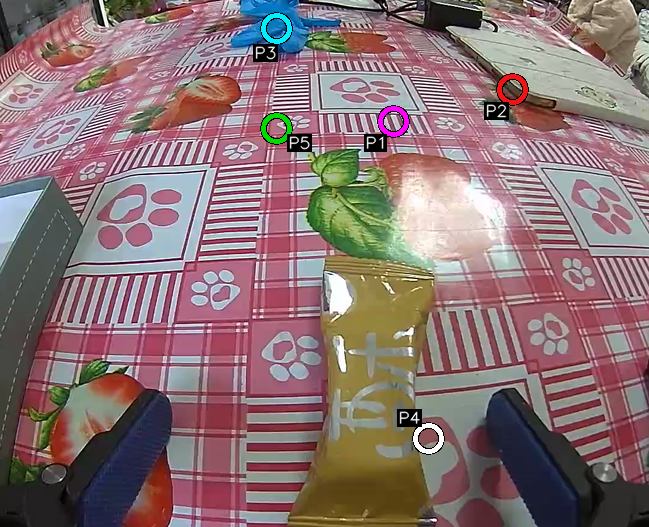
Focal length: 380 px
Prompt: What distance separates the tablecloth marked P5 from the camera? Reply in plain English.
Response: The camera depth at the tablecloth marked P5 is 20.7 cm.

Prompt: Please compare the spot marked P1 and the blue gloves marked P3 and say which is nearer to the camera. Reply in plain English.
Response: From the camera's viewpoint, the closer of the spot marked P1 and the blue gloves marked P3 is the spot marked P1.

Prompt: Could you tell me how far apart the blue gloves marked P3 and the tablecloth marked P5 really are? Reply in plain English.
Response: In the real scene, the blue gloves marked P3 and the tablecloth marked P5 are separated by 18.6 cm, point to point.

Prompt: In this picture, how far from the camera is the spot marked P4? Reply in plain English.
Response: Relative to the camera, the spot marked P4 sits at a depth of 10.1 cm.

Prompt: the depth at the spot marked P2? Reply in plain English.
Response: The picture puts the spot marked P2 at a depth of 25.2 cm.

